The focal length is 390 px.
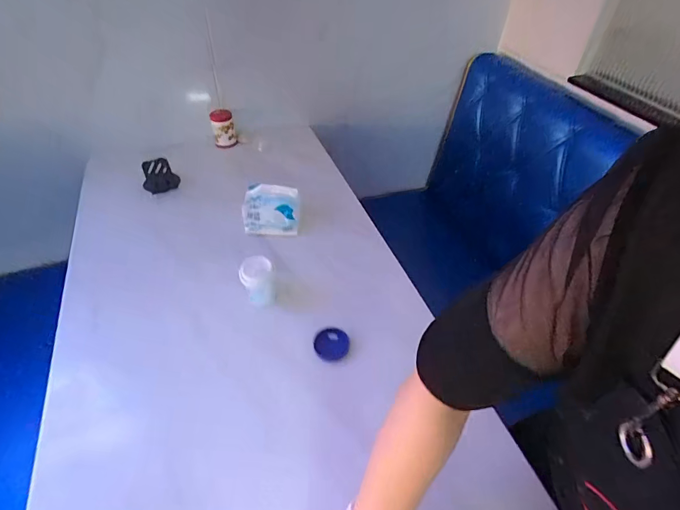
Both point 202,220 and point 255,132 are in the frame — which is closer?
point 202,220

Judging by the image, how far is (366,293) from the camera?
0.72m

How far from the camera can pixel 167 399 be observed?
55.0 centimetres

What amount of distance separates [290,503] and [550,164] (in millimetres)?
981

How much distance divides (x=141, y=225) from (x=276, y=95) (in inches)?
23.14

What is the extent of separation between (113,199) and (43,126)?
22.26 inches

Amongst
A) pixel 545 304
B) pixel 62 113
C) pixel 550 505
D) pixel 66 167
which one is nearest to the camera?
pixel 545 304

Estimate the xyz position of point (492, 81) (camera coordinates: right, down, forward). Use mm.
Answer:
(415, -472, 1056)

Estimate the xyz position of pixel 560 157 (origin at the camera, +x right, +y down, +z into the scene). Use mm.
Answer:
(566, -250, 998)

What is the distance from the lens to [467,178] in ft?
3.67

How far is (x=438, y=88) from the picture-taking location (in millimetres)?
1237

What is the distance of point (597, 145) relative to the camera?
1.03m

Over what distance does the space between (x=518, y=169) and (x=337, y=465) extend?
2.926ft

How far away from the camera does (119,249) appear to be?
775mm

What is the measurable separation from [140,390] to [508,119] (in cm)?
104.5

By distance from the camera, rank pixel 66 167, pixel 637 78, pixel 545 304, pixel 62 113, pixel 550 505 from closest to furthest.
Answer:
pixel 545 304, pixel 550 505, pixel 637 78, pixel 62 113, pixel 66 167

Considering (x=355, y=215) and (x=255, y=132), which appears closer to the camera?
(x=355, y=215)

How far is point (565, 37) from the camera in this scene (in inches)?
39.75

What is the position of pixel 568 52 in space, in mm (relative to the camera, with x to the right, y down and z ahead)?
(608, -538, 1033)

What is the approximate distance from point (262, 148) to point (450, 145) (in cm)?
56.8

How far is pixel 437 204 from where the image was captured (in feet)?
3.79

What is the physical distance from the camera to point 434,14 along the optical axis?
2.725 feet
